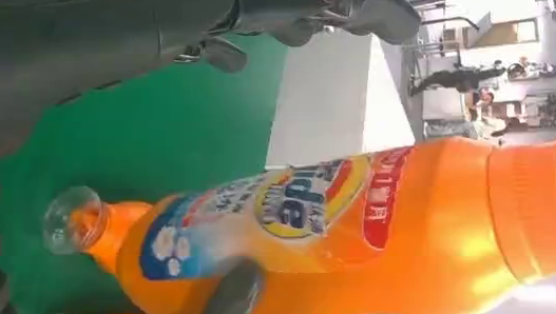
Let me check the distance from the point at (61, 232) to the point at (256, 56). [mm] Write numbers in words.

Four hundred seventy-nine millimetres

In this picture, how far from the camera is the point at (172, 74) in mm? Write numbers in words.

Five hundred ninety-three millimetres

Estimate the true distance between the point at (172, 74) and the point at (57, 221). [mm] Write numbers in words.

Two hundred sixty millimetres

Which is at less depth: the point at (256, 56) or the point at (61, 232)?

The point at (61, 232)

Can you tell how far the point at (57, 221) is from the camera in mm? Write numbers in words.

Three hundred ninety-six millimetres

